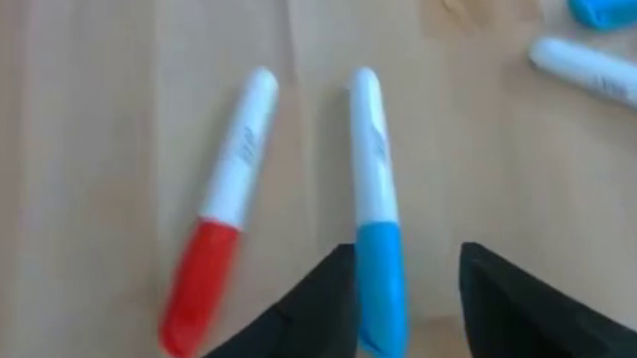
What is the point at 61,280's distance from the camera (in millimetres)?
151

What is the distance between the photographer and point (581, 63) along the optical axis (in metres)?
0.146

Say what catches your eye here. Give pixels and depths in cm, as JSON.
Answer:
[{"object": "red-capped marker", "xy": [216, 220], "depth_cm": 14.4}, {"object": "blue-capped marker", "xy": [374, 213], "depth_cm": 13.7}]

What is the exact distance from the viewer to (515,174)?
0.145 m

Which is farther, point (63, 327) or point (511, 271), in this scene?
point (63, 327)

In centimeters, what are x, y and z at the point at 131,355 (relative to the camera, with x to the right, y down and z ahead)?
(-5.3, 5.1, 14.3)

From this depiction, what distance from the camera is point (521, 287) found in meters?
0.079

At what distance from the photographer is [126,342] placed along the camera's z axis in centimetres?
14.4

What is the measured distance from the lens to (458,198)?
0.145 meters

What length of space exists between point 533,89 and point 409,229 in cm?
6.2

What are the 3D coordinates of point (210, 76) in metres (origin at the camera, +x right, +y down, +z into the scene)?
(-0.035, -0.034, 0.165)

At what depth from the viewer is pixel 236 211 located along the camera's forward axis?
0.481ft

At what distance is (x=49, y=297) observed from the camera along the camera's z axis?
0.150 metres

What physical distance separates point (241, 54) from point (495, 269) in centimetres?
11.5

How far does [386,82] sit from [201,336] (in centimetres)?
9.6

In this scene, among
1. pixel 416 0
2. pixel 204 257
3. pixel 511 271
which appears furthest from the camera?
pixel 416 0

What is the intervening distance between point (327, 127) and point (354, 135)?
0.012m

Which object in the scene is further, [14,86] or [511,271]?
[14,86]
